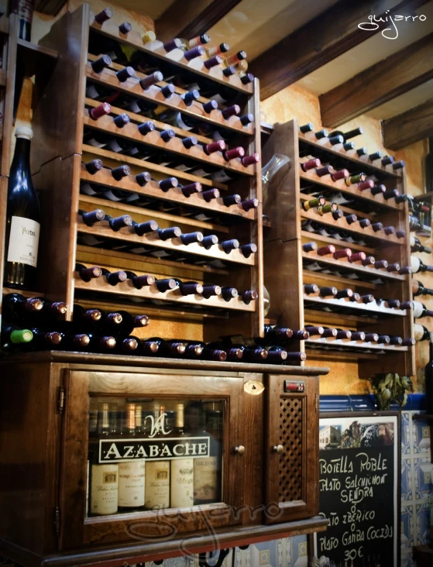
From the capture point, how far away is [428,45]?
3.04m

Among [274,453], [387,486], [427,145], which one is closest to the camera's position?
[274,453]

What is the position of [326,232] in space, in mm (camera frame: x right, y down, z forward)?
(564, -260, 3057)

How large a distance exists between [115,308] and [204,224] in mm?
512

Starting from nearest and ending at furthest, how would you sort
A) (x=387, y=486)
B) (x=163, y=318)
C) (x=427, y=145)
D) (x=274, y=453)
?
(x=274, y=453), (x=163, y=318), (x=387, y=486), (x=427, y=145)

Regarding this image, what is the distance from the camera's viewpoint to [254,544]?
2.75 metres

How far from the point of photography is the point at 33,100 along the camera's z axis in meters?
2.34

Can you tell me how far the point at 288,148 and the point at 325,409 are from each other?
138 centimetres

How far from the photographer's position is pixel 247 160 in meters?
2.48

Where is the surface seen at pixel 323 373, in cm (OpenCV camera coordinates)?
(43, 37, 242)

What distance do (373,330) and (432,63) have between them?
1439 millimetres

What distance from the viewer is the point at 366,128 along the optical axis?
3805mm

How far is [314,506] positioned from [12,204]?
1.57 metres

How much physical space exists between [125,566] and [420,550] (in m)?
1.92

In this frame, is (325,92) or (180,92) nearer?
(180,92)

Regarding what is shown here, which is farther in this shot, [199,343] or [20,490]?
[199,343]

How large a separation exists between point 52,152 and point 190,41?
75cm

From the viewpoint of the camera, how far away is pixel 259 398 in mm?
2160

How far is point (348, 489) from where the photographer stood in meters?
3.13

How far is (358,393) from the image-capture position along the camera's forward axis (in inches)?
134

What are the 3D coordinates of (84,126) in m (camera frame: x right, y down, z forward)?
(-0.46, -0.55, 2.08)

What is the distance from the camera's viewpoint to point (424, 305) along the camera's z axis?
3.69 meters

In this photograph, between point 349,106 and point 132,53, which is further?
point 349,106
